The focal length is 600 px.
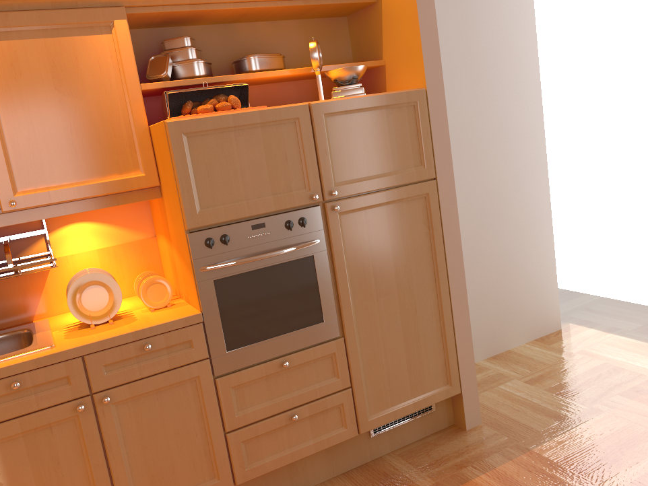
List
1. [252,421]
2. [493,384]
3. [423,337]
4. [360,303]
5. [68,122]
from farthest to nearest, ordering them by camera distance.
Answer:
[493,384] > [423,337] > [360,303] > [252,421] > [68,122]

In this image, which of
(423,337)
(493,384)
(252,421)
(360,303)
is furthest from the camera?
(493,384)

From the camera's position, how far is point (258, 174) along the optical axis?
238 cm

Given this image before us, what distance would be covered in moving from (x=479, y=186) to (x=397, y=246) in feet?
3.92

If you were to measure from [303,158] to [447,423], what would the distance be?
1.58m

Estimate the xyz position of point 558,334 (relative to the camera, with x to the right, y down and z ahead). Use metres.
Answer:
(1.59, 0.62, 4.06)

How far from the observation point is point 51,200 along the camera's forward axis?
2.28m

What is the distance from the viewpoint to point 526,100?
3.79m

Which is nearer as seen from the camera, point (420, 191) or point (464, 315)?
point (420, 191)

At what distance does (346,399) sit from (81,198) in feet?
4.60

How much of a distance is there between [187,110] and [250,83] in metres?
0.54

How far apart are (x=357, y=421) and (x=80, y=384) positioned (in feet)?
3.98

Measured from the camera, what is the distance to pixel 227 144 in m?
2.31

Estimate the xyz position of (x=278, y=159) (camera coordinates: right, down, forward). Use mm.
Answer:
(-184, -340, 2418)

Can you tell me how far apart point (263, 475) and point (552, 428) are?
1410 mm

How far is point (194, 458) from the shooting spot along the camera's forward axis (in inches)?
93.4

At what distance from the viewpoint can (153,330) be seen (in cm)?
224

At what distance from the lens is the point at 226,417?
2408 mm

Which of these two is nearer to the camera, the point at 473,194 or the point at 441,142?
the point at 441,142

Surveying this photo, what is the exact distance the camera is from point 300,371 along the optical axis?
2.56 metres

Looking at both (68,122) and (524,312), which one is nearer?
(68,122)

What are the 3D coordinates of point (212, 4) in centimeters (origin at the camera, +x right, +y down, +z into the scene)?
(-47, -101, 253)

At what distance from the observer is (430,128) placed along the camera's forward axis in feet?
9.01
